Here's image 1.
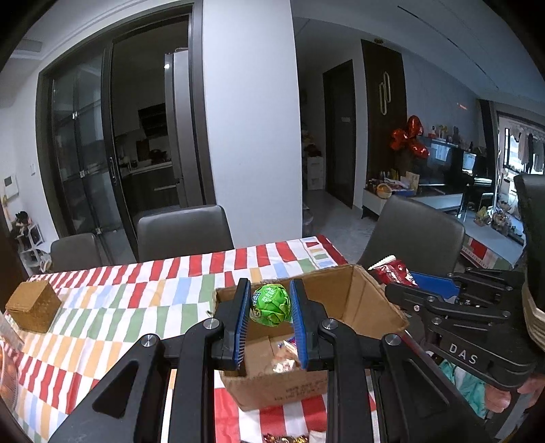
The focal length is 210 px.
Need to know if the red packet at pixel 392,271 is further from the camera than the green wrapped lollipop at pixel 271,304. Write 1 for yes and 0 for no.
1
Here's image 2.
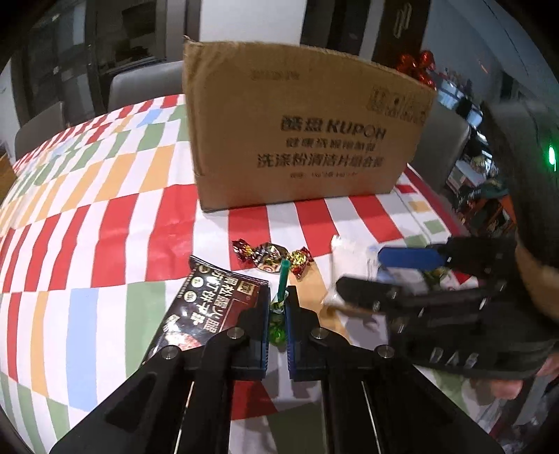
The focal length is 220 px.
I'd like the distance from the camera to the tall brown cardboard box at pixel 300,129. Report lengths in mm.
About 151 millimetres from the camera.
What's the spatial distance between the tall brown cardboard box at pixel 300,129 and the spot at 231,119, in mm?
Roughly 54 millimetres in a straight line.
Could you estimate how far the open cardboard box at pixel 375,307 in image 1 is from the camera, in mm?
I'd estimate 277 millimetres.
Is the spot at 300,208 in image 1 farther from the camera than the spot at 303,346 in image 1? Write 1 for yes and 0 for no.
1
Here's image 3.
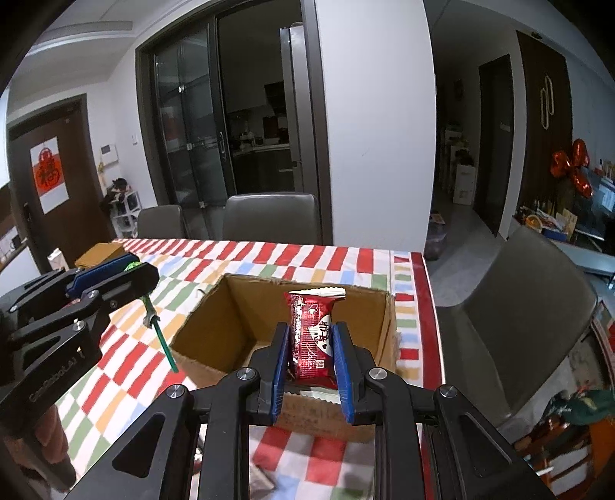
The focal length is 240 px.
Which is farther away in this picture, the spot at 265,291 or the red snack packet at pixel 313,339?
Farther: the spot at 265,291
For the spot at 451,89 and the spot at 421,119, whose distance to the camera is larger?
It's the spot at 451,89.
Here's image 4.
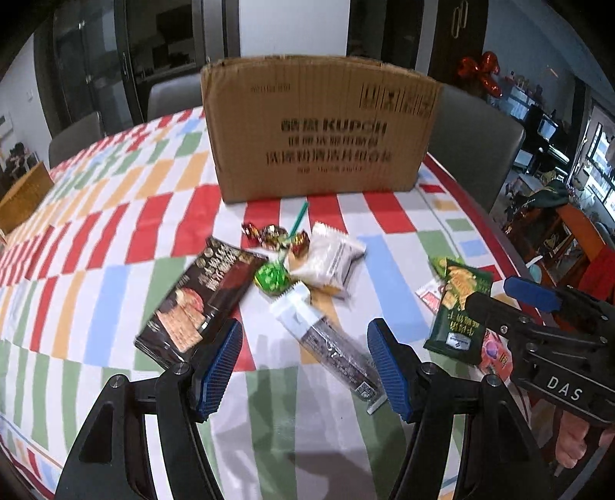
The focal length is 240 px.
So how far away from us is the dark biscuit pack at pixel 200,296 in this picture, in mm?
Maybe 167 millimetres.
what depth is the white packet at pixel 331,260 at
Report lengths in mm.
Its depth is about 178 millimetres.
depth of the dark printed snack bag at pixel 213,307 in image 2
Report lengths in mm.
Roughly 131 millimetres from the viewpoint.
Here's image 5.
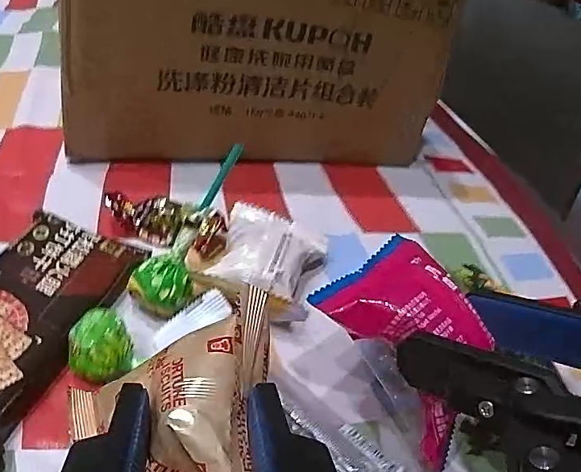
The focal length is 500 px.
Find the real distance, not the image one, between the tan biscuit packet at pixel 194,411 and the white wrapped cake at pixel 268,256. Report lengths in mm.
About 103 millimetres.
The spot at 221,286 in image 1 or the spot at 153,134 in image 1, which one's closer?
The spot at 221,286 in image 1.
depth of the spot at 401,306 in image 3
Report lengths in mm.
449 millimetres or so.
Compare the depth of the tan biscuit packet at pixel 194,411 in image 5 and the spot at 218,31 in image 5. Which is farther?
The more distant is the spot at 218,31 in image 5.
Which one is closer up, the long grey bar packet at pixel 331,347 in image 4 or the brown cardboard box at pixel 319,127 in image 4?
Looks like the long grey bar packet.
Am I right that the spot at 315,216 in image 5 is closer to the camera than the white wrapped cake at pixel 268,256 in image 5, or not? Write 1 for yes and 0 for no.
0
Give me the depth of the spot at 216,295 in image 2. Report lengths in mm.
136 millimetres from the camera.
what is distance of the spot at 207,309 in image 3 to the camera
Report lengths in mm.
I'd say 289 millimetres.
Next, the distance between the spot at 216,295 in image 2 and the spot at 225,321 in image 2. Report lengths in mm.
19 millimetres
